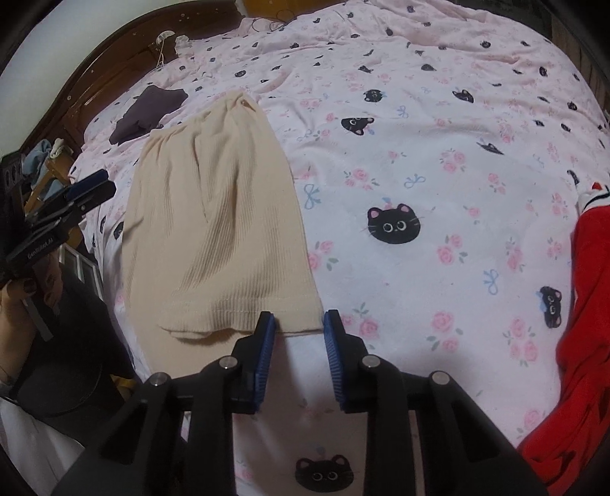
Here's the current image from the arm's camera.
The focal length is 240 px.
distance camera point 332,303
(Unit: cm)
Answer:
12.8
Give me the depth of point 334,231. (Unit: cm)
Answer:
14.6
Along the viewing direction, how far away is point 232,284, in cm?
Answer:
14.0
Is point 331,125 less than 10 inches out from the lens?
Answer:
yes
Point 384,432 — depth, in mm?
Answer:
45
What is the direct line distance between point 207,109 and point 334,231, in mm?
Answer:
382
